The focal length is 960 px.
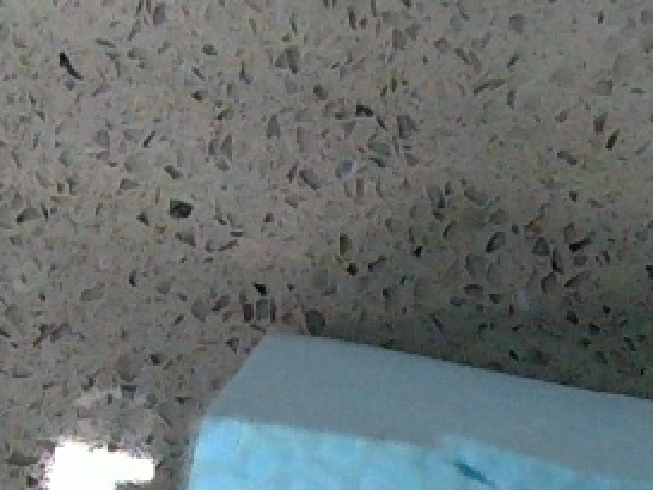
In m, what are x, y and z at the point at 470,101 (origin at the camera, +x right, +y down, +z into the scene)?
(0.019, -0.019, 0.128)

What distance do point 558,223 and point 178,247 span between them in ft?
0.168

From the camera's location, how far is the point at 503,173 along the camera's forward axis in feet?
0.419

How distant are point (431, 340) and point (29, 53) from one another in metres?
0.067

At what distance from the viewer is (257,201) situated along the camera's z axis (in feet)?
0.428

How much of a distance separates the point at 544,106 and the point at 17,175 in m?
0.072

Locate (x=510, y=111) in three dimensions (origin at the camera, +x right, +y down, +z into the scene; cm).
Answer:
(2.4, -1.7, 12.8)

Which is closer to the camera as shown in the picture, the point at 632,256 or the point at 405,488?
the point at 405,488

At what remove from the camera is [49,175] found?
0.133 metres

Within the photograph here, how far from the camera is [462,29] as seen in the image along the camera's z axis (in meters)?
0.129

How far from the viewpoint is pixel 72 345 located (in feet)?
0.434

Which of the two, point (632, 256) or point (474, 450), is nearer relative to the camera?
point (474, 450)

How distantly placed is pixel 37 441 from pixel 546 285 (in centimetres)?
7.4

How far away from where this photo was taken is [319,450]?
0.226 feet

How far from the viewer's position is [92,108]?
0.434 ft

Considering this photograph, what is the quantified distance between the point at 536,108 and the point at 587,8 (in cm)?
1.4

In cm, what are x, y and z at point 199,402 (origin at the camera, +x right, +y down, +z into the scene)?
(-1.8, 2.2, 13.1)

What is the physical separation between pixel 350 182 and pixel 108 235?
0.034 meters

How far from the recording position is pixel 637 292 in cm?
12.6

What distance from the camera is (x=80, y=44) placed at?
133 millimetres
